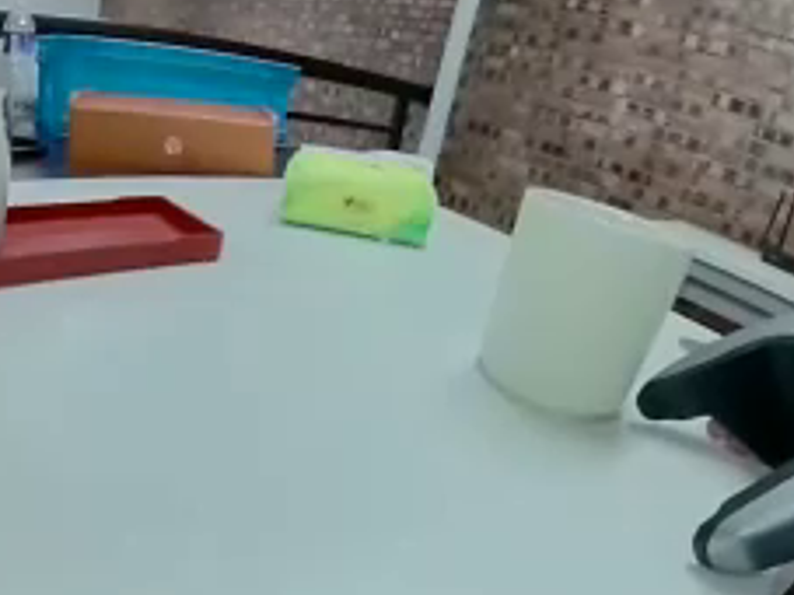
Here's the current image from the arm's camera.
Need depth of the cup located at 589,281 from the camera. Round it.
The camera is 23 cm from the cup located at 589,281.

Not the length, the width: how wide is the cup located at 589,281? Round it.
That'd be about 8 cm.

